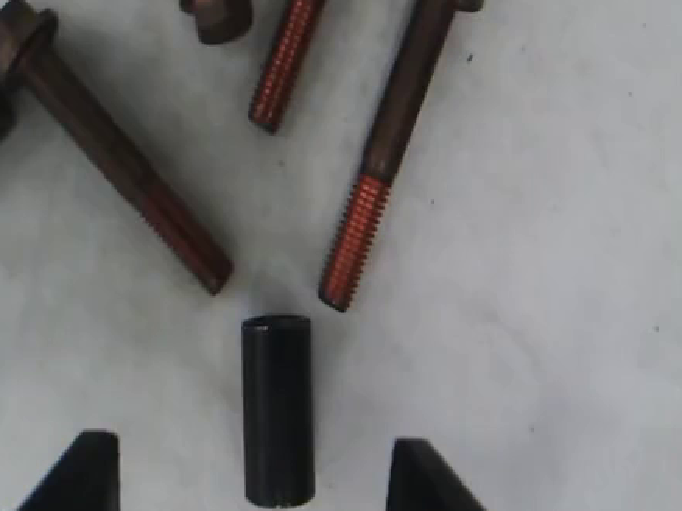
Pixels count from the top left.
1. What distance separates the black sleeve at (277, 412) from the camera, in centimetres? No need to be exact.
The depth is 16 centimetres.
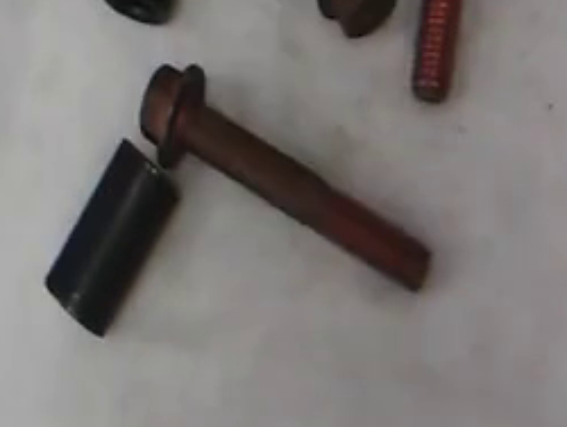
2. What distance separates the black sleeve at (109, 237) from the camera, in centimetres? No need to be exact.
The depth is 23 centimetres.
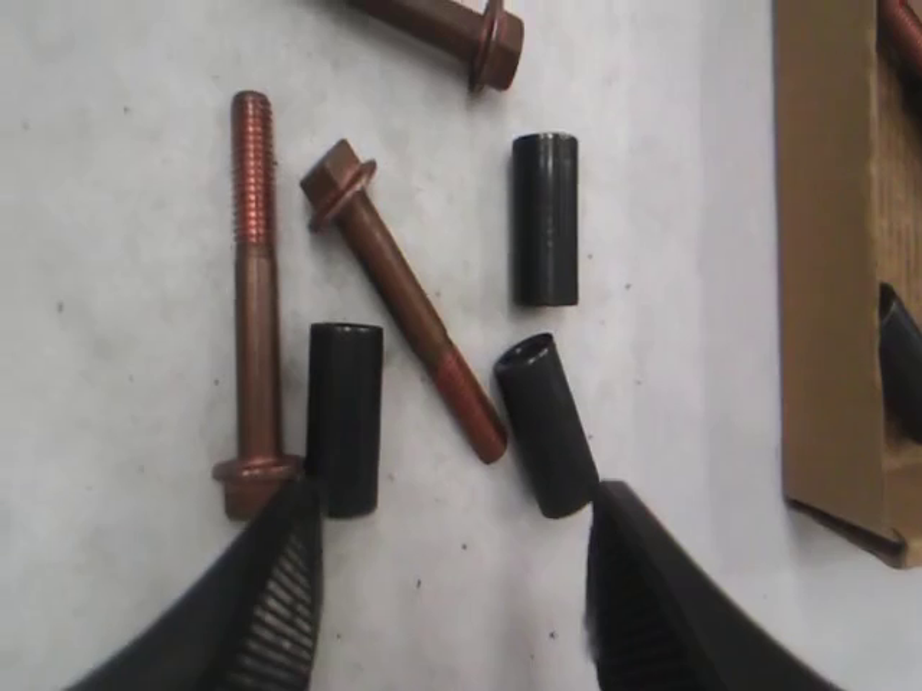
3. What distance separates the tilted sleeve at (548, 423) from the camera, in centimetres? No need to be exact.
The depth is 17 centimetres.
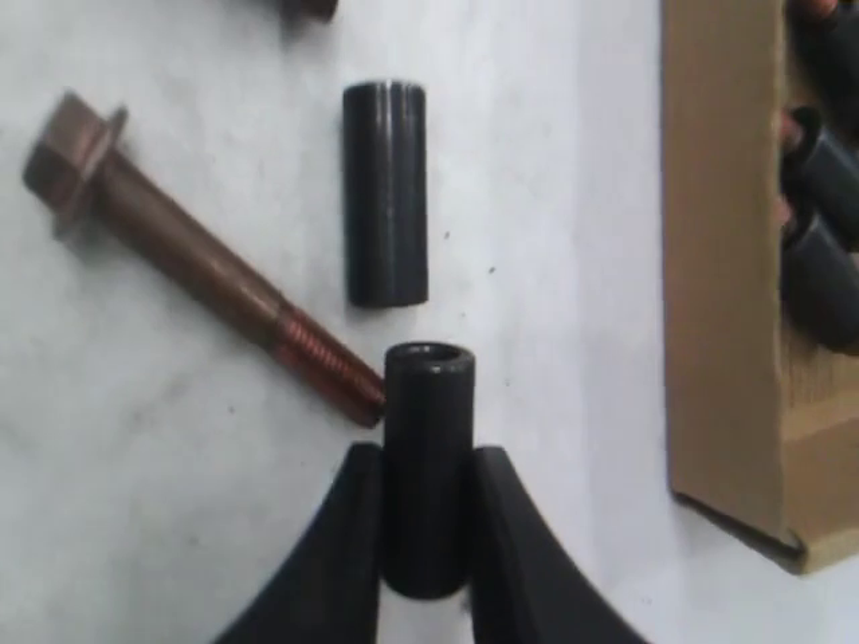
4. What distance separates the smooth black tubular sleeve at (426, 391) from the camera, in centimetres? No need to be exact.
The depth is 11 centimetres.
